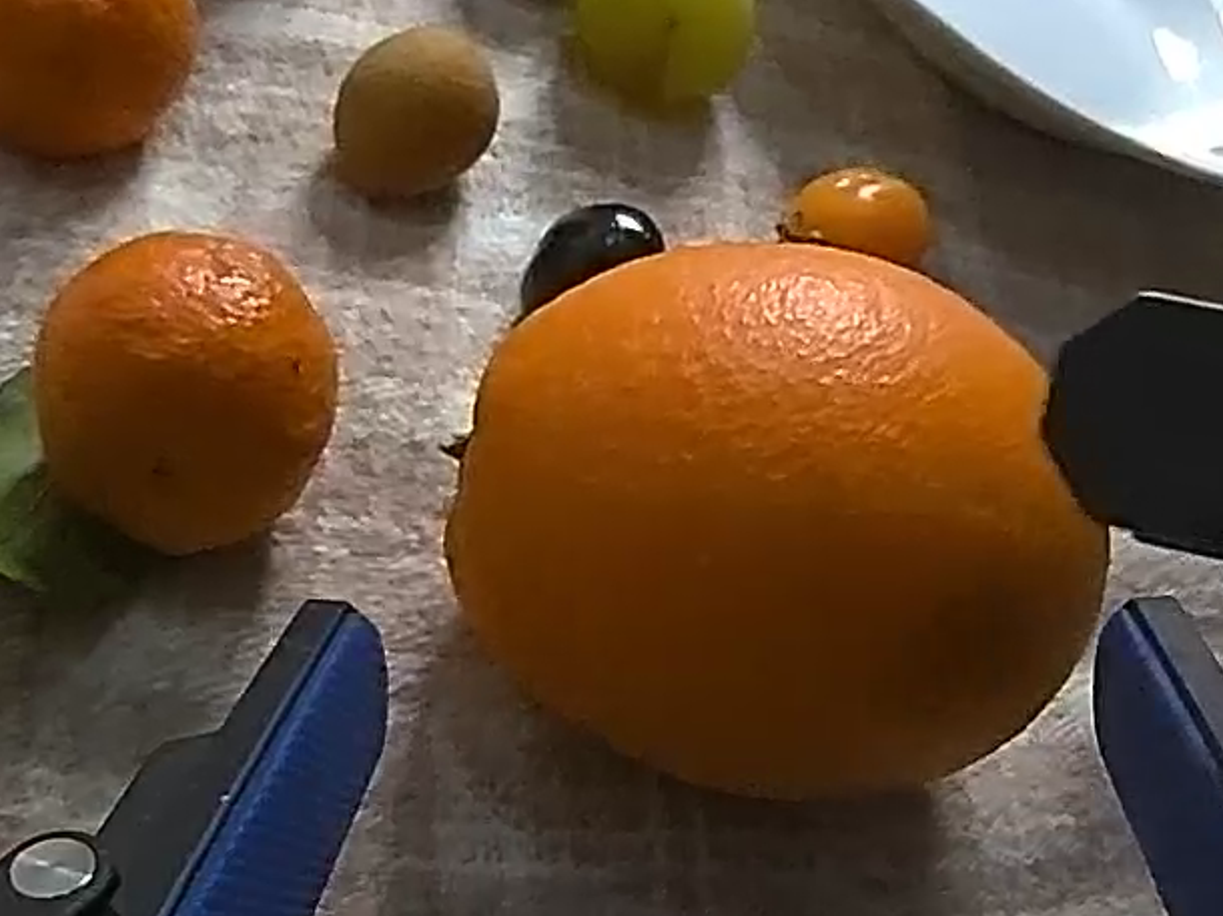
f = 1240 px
Does the green grape at pixel 660,17 fail to be farther from the lens than the large orange at pixel 776,516?
No
To keep the green grape at pixel 660,17 from colliding with the small orange tomato at pixel 863,213, which sideways direction in the image should it not be moved, left or right?
Right
Does moving the green grape at pixel 660,17 a short way to the left in the image take it farther from the small orange tomato at pixel 863,213?
Yes
Towing the green grape at pixel 660,17 and the large orange at pixel 776,516 away from the lens together, is the large orange at pixel 776,516 the trailing one?
Yes
